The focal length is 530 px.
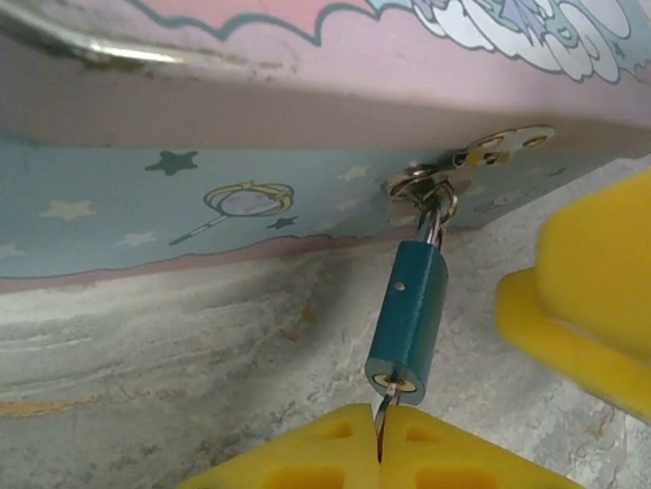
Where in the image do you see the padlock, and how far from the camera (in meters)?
(408, 312), 0.098 meters

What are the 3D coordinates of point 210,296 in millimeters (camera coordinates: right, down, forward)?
(-26, 12, 122)

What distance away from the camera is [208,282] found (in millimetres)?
123

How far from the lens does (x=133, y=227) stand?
0.089 metres

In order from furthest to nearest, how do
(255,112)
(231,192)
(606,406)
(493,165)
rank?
(606,406), (493,165), (231,192), (255,112)

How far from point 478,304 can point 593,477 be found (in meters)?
0.077

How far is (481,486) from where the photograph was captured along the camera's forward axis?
0.230 ft

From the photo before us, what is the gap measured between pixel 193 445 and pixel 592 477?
148mm

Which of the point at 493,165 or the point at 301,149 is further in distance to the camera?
the point at 493,165

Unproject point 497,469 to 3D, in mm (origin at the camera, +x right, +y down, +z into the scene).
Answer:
(23, 30, 68)

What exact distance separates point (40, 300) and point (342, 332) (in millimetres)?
71

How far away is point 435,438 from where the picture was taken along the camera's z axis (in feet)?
0.255

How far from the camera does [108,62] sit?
47 millimetres

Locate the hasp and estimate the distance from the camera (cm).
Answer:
(473,164), 10.5 cm

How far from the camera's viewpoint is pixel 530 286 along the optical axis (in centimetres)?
10.4

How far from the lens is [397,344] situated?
0.094 meters

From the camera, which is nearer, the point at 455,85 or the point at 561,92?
the point at 455,85

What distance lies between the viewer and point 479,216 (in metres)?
0.167

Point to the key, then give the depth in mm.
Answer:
[379,413], 87 mm
